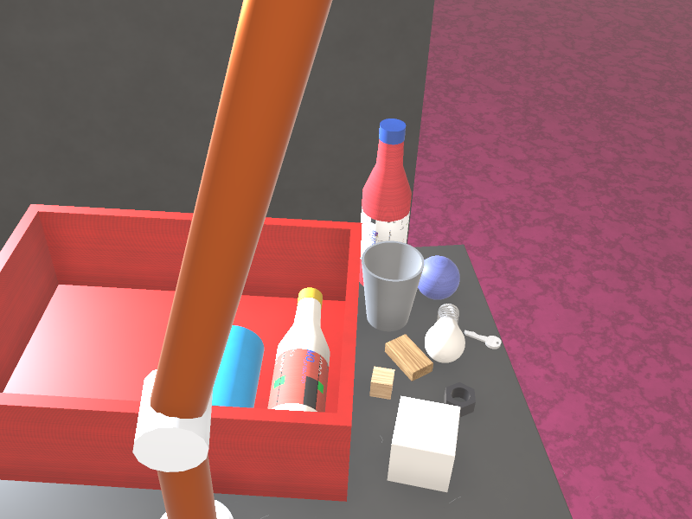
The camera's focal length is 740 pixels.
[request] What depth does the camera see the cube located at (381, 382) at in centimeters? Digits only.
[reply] 82.7
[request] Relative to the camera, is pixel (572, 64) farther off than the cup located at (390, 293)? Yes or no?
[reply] yes
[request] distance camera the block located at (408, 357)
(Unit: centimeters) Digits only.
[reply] 86.9
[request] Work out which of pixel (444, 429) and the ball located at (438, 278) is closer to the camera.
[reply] pixel (444, 429)
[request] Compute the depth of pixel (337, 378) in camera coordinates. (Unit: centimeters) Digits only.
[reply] 85.7
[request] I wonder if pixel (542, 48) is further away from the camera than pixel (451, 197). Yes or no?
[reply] yes
